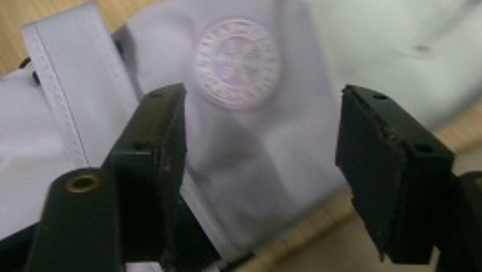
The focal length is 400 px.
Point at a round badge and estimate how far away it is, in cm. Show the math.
Location: (236, 66)
Endpoints: (194, 64), (279, 64)
Span in pixels = 279 - 194 = 85 px
Real span ≈ 2.4 cm
Depth = focal length × real span / span in pixels = 400 × 2.4 / 85 = 11.3 cm
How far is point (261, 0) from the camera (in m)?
0.113
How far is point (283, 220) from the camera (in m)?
0.104
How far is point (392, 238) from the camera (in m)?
0.071
